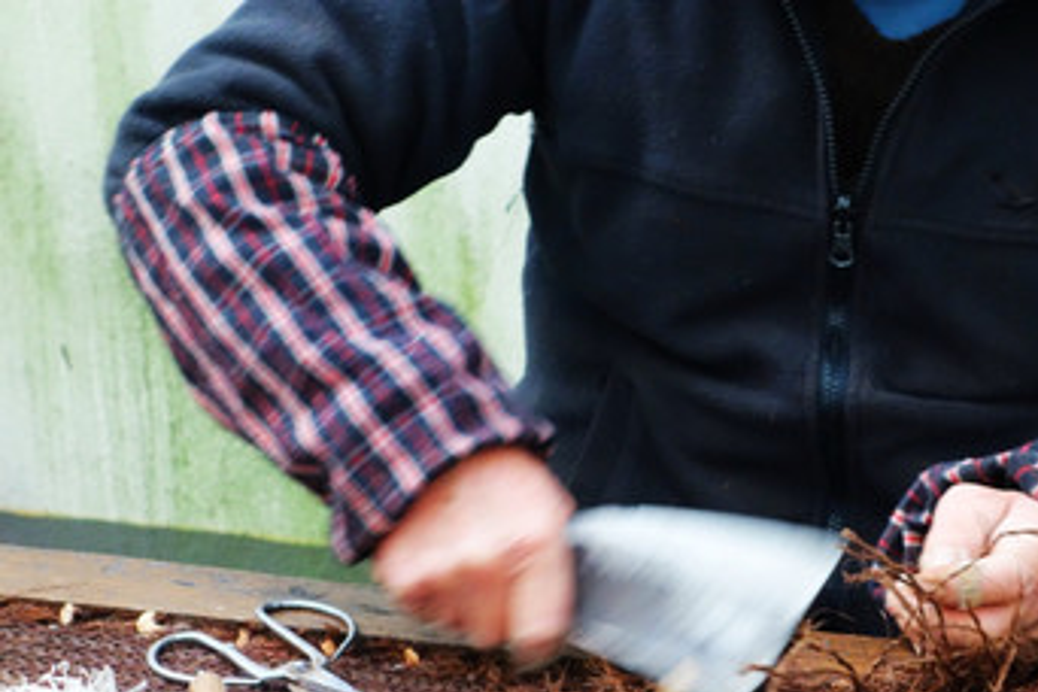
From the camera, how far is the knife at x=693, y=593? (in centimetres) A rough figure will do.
128 centimetres
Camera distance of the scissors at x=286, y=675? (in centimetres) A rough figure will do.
132 centimetres
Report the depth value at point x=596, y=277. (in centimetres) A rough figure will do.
152 centimetres
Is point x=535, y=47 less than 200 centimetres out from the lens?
yep
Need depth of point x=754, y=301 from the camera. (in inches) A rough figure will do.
59 inches
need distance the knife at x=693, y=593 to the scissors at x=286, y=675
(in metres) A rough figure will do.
0.21 metres
